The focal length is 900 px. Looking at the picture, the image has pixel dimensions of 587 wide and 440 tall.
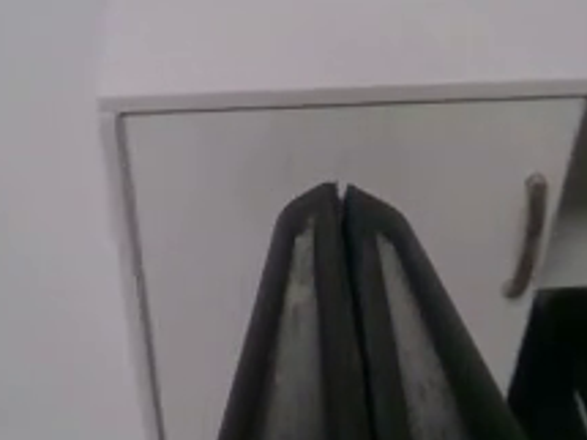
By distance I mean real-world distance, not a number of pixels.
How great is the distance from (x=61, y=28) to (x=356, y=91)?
35.1 cm

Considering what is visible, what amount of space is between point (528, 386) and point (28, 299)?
48.8cm

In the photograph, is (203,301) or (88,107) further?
(88,107)

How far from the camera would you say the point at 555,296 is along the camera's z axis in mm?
896

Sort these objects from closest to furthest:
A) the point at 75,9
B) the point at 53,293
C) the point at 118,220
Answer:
the point at 118,220 → the point at 75,9 → the point at 53,293

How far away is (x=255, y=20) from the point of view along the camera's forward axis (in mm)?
493

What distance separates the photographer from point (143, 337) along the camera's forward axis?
1.731 feet

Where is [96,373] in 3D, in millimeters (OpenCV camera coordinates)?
(-215, 166, 965)

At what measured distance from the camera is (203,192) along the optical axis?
1.554ft

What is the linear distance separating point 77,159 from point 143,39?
0.337 metres

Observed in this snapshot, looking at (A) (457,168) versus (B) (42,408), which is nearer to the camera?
(A) (457,168)

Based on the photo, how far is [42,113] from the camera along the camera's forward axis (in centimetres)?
75.6

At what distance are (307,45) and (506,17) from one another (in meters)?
0.116

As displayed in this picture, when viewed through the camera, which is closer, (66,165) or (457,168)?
(457,168)

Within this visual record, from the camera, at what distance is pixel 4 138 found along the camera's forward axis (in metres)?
0.768

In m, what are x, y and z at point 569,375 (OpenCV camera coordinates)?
(0.255, 0.145, 0.838)

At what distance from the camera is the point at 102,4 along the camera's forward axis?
0.699m

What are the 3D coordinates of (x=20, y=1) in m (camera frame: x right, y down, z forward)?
(-0.212, -0.169, 0.697)

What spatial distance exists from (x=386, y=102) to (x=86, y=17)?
338 mm

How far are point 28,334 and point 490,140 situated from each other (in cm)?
60.2

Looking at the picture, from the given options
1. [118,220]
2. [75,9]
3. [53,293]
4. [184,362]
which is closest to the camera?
[118,220]

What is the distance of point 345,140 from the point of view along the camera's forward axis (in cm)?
46.6

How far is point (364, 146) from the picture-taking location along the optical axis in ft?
1.537
